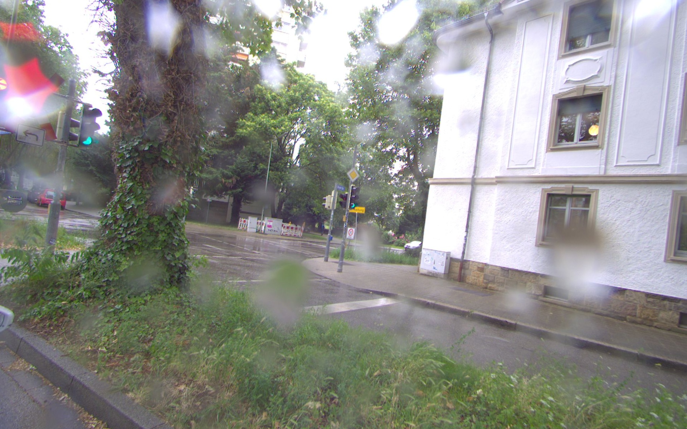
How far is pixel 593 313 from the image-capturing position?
33.2 ft

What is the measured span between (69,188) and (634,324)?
1365cm

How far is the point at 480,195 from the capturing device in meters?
13.3

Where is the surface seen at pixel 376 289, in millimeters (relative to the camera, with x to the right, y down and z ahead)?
(914, 1848, 10379)

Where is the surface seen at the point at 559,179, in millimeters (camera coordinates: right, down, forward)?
(6730, -1340, 11066)

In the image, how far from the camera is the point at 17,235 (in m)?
8.80

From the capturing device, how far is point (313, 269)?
13.4 metres

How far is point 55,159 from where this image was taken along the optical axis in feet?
21.9

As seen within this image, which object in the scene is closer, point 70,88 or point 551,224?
point 70,88

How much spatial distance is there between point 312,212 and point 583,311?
40720 mm

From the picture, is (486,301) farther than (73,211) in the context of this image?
Yes

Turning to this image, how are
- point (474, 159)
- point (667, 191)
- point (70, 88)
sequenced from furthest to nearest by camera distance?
point (474, 159) → point (667, 191) → point (70, 88)

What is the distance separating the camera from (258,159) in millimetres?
35066

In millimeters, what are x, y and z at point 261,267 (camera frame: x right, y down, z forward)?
(-2752, 1374, 11605)

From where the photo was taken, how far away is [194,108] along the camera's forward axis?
440 cm

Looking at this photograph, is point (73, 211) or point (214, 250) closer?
point (73, 211)

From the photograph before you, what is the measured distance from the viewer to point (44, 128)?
6.56 metres

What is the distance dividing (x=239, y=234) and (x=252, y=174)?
6.47 m

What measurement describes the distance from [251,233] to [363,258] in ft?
54.9

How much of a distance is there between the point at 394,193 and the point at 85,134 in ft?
53.3

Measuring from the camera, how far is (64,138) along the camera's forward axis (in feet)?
22.4

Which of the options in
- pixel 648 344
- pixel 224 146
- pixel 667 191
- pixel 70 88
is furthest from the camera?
pixel 224 146

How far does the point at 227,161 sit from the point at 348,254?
65.1 ft
